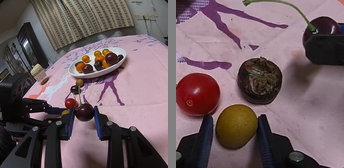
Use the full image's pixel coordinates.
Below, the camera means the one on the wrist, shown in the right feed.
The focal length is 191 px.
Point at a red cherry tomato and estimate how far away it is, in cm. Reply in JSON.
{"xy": [197, 94], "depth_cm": 11.4}
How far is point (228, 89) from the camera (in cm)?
14.7
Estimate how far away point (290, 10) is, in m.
0.219
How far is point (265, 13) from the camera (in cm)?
21.1
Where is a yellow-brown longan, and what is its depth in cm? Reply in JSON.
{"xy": [236, 126], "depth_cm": 11.0}
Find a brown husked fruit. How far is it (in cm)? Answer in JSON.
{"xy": [259, 80], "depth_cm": 13.3}
